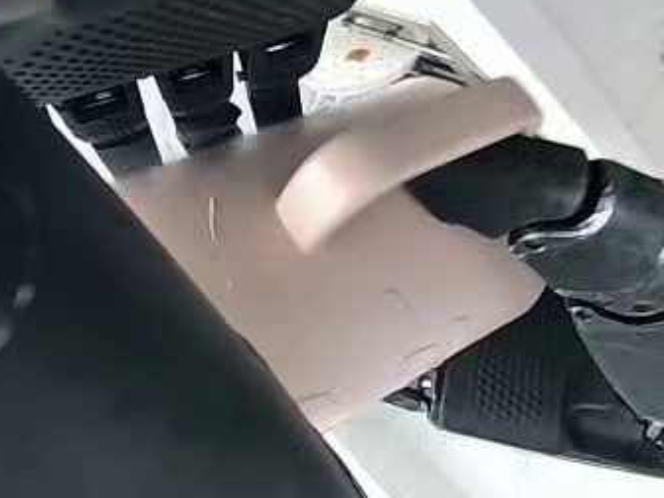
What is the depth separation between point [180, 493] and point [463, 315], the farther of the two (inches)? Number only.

2.9

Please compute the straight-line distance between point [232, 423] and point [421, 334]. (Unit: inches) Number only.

2.8

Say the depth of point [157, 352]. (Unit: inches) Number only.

2.5

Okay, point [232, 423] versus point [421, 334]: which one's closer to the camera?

point [232, 423]

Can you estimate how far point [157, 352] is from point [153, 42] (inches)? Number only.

1.8

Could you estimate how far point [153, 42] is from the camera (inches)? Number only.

3.2

